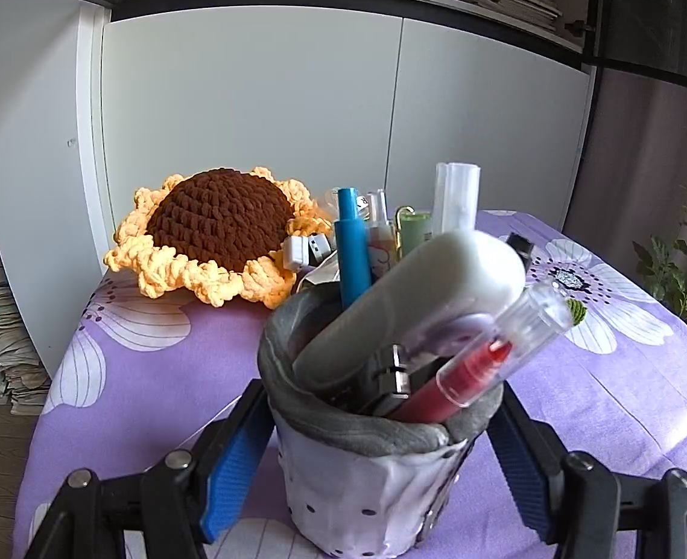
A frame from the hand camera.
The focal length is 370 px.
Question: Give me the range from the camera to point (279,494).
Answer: 14.8 cm

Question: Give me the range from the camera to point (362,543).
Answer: 10.5 cm

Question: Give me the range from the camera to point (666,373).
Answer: 21.4 cm

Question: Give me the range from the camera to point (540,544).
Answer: 11.9 cm

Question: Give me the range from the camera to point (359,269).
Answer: 10.2 cm

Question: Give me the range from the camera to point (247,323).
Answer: 26.5 cm

